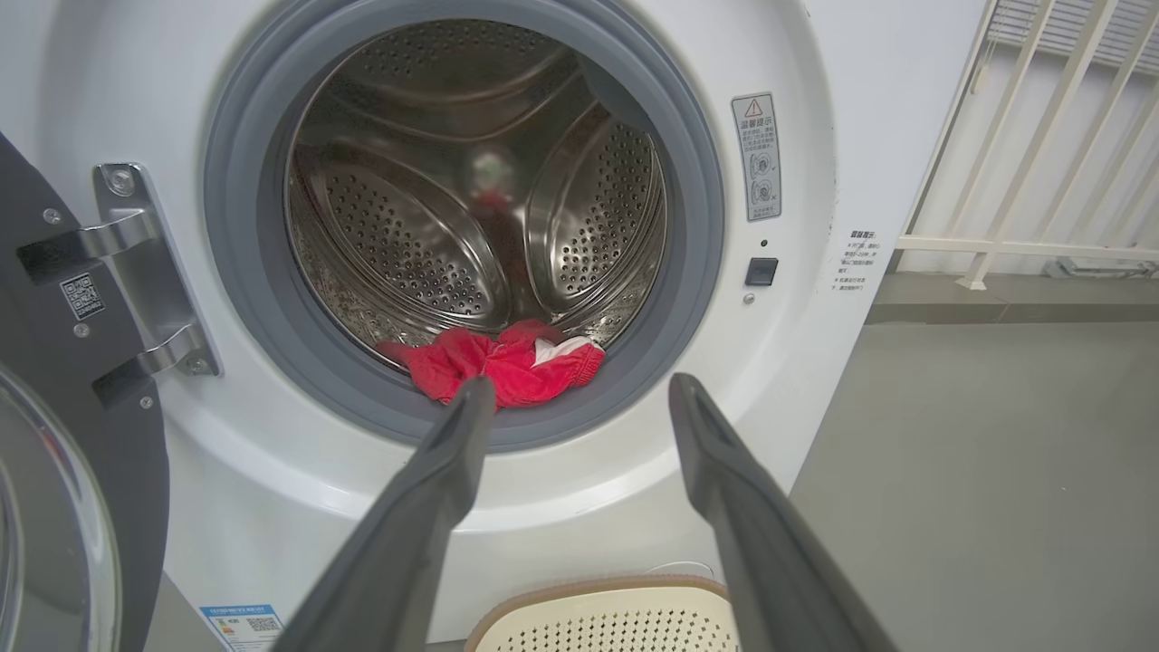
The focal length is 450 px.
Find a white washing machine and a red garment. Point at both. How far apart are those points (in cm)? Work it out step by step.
White washing machine: pixel (344, 170), depth ≈ 56.8 cm
Red garment: pixel (464, 356), depth ≈ 42.1 cm
Gap in the image plane ≈ 30.0 cm
Depth gap = 56.8 − 42.1 = 14.7 cm
Straight-line distance = √(gap in the image plane² + depth gap²) = √(30.0² + 14.7²) = 33.4 cm
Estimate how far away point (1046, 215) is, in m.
1.324
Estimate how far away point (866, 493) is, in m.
0.714
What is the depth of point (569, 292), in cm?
66.8
